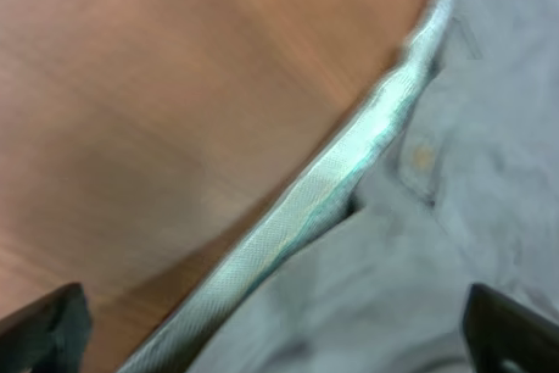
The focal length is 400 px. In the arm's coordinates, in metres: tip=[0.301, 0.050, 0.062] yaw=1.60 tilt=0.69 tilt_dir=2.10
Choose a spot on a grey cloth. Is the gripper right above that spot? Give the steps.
Grey cloth: pixel (499, 191)
Spot straight below the gripper: (163, 224)
Offset right in the picture ≈ 0.287 m
Offset up in the picture ≈ -0.022 m, ignoring height (the point only appears above the landing spot because of the viewpoint)
Picture right, in the arm's axes = (cos(yaw), sin(yaw)) = (cos(1.60), sin(1.60)) = (-0.029, 1.000)
Picture up, in the arm's axes = (-sin(yaw), cos(yaw)) = (-1.000, -0.029)
Move = offset right × picture right + offset up × picture up = 0.287 × (-0.029, 1.000) + (-0.022) × (-1.000, -0.029) = (0.014, 0.288) m
Target = tip + move = (0.301, 0.050) + (0.014, 0.288) = (0.315, 0.338) m
Distance to move = √(0.014² + 0.288²) = 0.288 m
Lined up (within 0.02 m)? 0.288 ≥ 0.02, so no
